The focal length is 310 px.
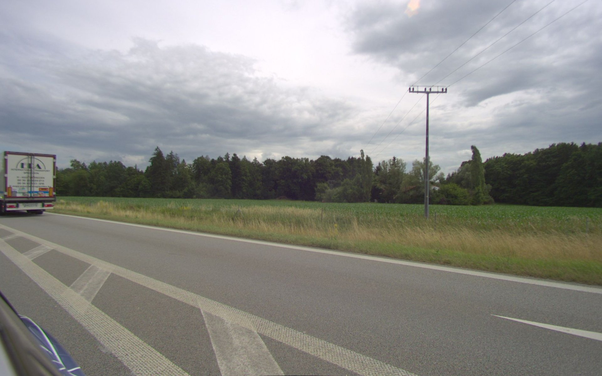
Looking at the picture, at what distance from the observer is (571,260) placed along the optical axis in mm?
7333

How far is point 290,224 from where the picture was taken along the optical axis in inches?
715

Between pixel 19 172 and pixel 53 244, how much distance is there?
17937mm

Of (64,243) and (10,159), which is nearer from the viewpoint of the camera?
(64,243)

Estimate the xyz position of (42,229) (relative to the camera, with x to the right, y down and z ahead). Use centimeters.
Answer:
(-1098, 177, 1351)

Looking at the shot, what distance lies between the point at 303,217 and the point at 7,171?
17349mm

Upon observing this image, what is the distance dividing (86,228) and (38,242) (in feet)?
14.2

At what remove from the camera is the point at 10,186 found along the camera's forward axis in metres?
17.7

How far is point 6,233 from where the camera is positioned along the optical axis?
469 inches

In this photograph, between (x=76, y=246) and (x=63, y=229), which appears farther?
(x=63, y=229)

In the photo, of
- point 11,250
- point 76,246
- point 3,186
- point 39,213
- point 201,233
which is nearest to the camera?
point 11,250

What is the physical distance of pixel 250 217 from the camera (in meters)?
19.2

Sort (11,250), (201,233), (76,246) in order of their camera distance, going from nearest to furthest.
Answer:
(11,250) → (76,246) → (201,233)

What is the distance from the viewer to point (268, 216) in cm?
1919

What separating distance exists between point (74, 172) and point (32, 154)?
7.51 feet

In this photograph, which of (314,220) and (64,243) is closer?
(64,243)

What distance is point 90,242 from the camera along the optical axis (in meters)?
9.71

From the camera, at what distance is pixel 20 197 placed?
1816 centimetres

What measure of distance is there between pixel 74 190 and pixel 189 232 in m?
13.4

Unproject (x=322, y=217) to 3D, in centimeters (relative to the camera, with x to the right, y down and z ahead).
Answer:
(167, 192, 2041)

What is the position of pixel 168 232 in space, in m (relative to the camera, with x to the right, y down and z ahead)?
(-4.86, 1.69, 11.92)

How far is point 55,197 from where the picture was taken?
64.1ft

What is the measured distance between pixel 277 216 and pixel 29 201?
14727 millimetres
